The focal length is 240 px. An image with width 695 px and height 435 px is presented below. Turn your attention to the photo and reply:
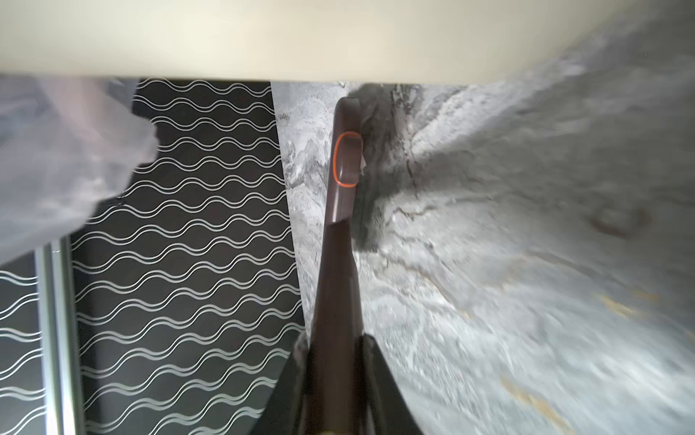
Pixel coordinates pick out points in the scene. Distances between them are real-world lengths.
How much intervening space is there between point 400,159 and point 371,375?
14.5 cm

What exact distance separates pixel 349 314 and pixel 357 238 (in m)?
0.166

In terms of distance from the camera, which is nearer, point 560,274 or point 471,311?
point 560,274

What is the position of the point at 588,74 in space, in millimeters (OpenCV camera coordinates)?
(93, -47, 89)

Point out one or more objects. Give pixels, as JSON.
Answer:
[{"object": "brown brush", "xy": [340, 225]}]

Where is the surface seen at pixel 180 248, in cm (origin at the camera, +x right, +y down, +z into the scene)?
(-30.6, 6.8, 48.4)

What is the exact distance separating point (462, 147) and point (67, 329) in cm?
58.8

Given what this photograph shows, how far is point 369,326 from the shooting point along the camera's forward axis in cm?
26.0

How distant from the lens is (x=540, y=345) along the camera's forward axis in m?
0.113

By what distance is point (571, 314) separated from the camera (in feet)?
0.334

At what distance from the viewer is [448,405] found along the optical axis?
169 millimetres

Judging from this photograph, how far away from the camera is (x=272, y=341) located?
533 millimetres

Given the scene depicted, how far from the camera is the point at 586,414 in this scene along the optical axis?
101 millimetres

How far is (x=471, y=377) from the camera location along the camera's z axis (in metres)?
0.150

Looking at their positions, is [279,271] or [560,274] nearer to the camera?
[560,274]

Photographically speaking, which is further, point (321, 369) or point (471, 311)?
point (471, 311)

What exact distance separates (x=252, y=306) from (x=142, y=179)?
321 millimetres

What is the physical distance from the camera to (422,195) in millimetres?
169
